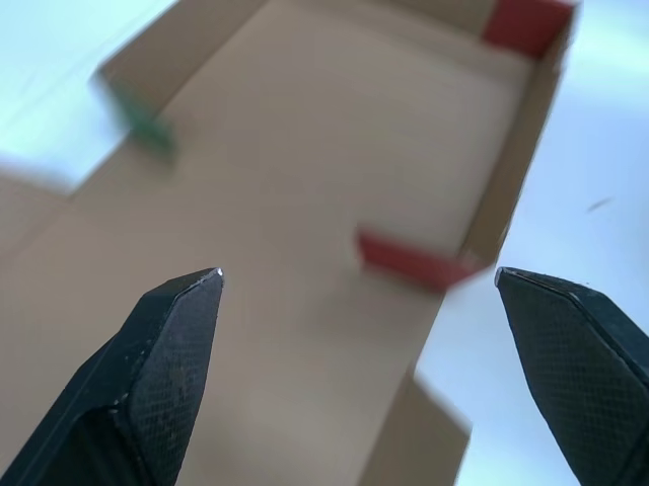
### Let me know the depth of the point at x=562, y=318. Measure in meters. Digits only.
0.07

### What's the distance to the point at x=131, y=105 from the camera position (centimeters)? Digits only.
23

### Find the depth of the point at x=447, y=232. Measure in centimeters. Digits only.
23

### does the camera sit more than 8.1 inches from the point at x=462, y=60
Yes

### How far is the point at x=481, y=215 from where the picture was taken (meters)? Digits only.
0.23

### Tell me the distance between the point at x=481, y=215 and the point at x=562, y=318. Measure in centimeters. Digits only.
17

